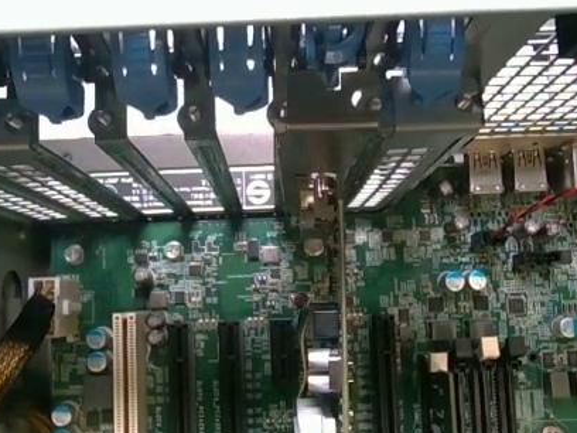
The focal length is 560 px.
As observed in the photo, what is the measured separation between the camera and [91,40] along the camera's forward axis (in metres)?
0.12

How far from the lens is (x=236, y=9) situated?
8.7 centimetres

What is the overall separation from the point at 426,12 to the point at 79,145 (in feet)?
0.28

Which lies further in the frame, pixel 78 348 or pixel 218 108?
pixel 78 348

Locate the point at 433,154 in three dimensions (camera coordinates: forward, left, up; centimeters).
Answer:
(15.3, -3.9, 1.6)

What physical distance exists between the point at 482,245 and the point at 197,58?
155 mm

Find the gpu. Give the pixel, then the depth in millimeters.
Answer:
(321, 368), 166 millimeters

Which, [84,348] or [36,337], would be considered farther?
[84,348]

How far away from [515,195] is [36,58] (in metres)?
0.19

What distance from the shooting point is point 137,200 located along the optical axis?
0.646 feet

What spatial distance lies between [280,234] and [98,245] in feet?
0.25

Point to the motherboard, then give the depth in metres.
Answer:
(502, 331), 0.229 metres

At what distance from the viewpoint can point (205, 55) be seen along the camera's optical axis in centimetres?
12.2

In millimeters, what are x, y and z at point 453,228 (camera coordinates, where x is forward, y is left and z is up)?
(232, -68, -5)

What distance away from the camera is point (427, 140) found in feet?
0.46

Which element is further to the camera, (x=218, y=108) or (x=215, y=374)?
(x=215, y=374)

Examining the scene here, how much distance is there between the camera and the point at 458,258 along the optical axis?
233 mm

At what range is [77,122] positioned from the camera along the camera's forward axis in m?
0.13

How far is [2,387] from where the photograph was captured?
0.16m
